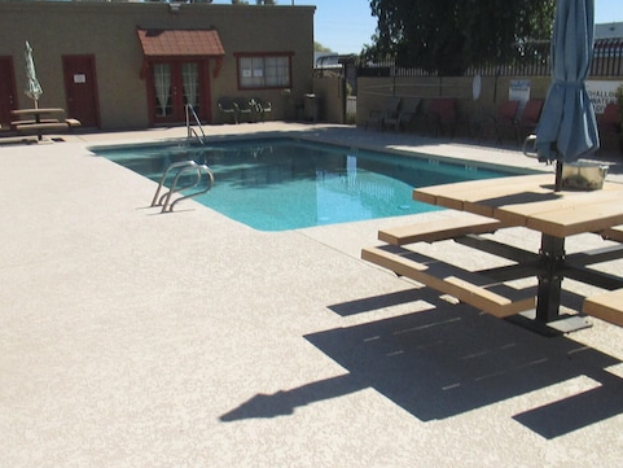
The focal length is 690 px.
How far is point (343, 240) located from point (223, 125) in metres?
16.4

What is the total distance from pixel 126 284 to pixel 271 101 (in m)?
18.8

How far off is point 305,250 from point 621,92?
7.84 m

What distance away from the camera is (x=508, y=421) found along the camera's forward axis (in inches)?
122

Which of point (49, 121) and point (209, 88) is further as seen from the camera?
point (209, 88)

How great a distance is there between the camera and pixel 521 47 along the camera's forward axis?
16.8 metres

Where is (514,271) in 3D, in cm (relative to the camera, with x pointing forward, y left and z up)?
(423, -125, -23)

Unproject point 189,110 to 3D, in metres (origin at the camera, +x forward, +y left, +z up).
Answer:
(21.69, 3.85, 3.88)

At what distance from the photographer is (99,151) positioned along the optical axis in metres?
16.9

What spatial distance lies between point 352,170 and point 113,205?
6.40 m

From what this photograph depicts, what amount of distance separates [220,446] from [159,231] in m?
4.26

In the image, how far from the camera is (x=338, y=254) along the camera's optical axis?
19.3 feet

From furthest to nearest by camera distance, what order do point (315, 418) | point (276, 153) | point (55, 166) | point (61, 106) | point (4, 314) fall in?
point (61, 106)
point (276, 153)
point (55, 166)
point (4, 314)
point (315, 418)

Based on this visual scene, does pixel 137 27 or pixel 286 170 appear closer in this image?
pixel 286 170

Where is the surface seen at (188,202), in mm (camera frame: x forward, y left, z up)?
(8670, 1560, 393)

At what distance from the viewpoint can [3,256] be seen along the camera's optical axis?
6.19m

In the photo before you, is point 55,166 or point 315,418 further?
point 55,166

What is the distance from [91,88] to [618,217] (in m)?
19.6

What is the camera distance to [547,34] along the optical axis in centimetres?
1702

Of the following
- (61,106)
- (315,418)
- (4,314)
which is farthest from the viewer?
(61,106)

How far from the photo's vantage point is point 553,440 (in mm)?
2946

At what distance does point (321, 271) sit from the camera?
5.41 m

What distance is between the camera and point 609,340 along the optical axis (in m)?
4.00
